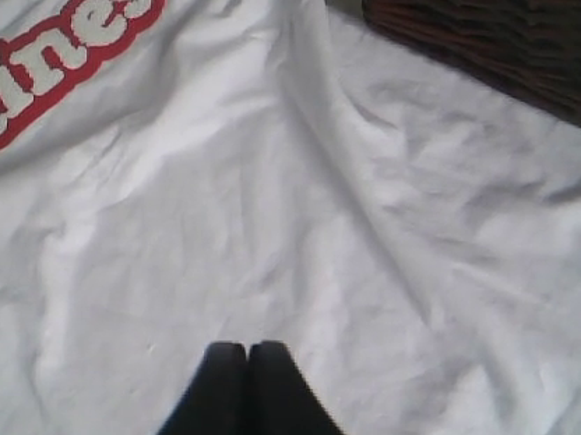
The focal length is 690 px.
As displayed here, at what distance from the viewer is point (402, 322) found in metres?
0.369

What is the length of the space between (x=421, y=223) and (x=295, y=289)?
7.8cm

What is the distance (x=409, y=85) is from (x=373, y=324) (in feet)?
0.468

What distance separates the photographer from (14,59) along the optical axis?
48.3cm

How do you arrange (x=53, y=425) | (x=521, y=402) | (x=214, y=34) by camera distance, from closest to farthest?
(x=521, y=402) → (x=53, y=425) → (x=214, y=34)

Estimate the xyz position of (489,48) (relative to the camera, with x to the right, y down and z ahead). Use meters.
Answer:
(0.102, -0.088, 0.364)

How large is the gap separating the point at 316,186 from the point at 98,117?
0.515ft

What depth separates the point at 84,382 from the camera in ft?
1.298

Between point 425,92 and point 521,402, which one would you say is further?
point 425,92

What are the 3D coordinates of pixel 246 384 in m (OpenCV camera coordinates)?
(-0.006, 0.024, 0.100)

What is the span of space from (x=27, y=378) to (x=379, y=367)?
0.673 ft

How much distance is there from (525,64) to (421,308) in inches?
5.31

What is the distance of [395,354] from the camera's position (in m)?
0.365

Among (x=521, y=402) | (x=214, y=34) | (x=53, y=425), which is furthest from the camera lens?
(x=214, y=34)

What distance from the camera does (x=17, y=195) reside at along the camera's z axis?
43.7 centimetres

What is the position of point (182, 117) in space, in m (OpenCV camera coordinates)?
(-0.069, -0.063, 0.433)

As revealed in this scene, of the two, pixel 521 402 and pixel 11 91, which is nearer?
pixel 521 402

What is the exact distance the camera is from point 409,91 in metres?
0.410

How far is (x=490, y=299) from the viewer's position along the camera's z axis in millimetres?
362

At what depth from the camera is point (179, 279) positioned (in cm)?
40.4

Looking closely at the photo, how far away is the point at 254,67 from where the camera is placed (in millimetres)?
437

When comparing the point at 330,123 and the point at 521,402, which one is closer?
the point at 521,402

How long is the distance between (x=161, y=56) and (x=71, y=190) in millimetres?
108
